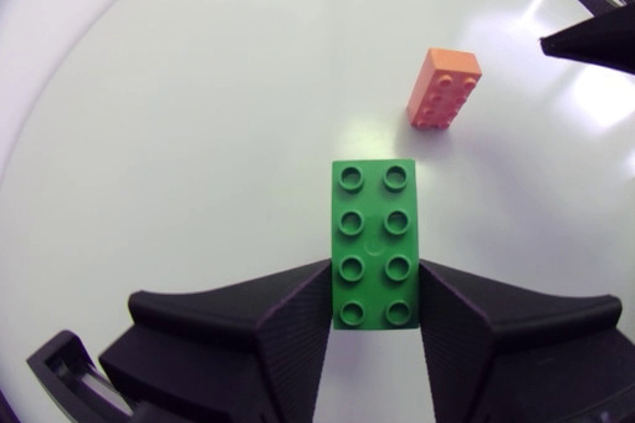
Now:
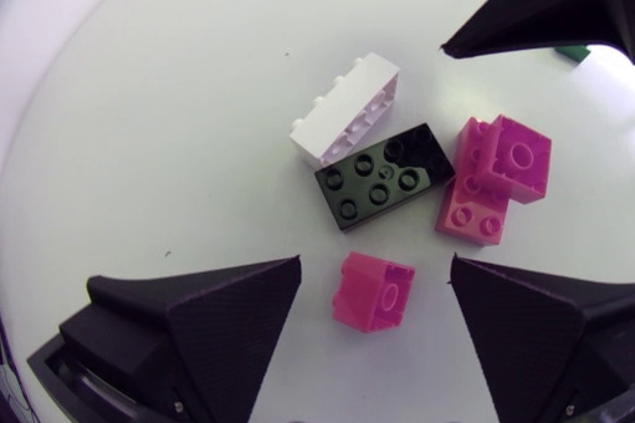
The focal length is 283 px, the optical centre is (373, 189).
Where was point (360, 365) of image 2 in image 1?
out of view
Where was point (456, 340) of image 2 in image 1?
out of view
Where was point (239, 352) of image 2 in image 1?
on the gripper
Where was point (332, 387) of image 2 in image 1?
out of view
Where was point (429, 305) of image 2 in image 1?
out of view
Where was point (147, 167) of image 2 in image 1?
out of view
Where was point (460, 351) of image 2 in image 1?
out of view
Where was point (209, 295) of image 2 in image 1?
on the gripper
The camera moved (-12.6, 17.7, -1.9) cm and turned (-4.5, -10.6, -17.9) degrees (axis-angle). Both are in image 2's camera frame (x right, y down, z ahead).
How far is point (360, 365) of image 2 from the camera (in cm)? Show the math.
Same point in image 1: out of view, so can't triangulate
Depth ≈ 13.1 cm
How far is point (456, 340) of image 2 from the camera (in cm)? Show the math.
Same point in image 1: out of view, so can't triangulate
Depth ≈ 13.5 cm
